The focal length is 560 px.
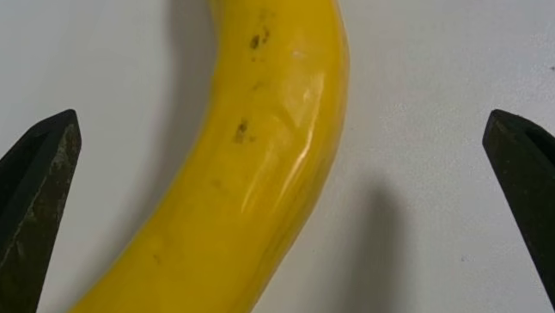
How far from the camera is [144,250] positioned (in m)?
0.122

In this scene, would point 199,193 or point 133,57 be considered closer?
point 199,193

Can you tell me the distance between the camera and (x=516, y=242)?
16.7 cm

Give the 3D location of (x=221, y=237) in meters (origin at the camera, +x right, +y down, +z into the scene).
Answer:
(-0.012, 0.017, 0.119)

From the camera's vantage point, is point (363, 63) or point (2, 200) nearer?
point (2, 200)

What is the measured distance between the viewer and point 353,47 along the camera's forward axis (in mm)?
181

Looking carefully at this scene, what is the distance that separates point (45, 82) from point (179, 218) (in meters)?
0.089

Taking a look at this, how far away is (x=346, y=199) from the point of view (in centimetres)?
17.1

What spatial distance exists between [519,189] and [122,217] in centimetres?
11.2

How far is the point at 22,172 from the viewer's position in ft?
0.314

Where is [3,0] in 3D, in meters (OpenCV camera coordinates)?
(-0.094, -0.054, 0.181)

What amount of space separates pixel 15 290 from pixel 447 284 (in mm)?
122

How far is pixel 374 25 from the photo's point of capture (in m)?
0.183

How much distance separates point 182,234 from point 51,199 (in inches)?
1.20

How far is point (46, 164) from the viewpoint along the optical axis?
0.324 feet

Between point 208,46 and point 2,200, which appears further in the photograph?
point 208,46

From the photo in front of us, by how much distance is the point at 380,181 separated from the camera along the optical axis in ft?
0.563

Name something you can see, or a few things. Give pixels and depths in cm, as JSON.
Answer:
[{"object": "banana", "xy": [241, 155], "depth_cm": 12.2}]
